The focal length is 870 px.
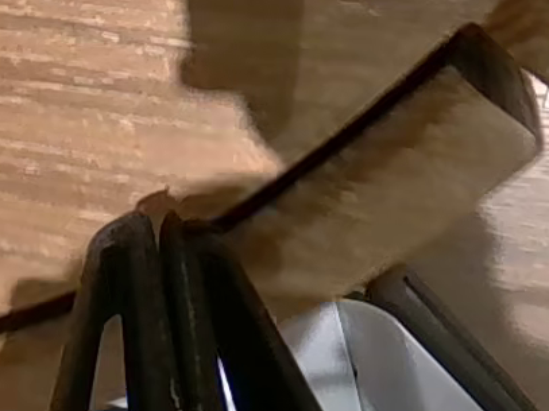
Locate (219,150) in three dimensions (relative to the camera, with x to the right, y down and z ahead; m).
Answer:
(-0.009, -0.008, 0.133)

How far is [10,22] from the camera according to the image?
0.445 ft

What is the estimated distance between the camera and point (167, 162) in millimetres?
134

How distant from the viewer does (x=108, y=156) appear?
0.14 m

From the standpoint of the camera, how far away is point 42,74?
5.37 inches

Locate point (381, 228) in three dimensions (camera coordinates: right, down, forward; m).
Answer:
(0.014, 0.003, 0.130)

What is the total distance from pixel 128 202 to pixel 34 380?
3.6 centimetres

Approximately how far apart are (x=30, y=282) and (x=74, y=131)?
2.7 centimetres

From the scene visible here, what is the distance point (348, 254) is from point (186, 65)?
3.6cm

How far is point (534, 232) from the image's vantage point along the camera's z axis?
723 millimetres

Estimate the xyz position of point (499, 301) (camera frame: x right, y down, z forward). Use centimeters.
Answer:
(17.2, 7.8, 74.5)

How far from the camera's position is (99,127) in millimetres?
136

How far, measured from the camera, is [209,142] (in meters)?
0.13

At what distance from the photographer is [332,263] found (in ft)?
0.43

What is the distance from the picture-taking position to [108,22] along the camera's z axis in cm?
13.3
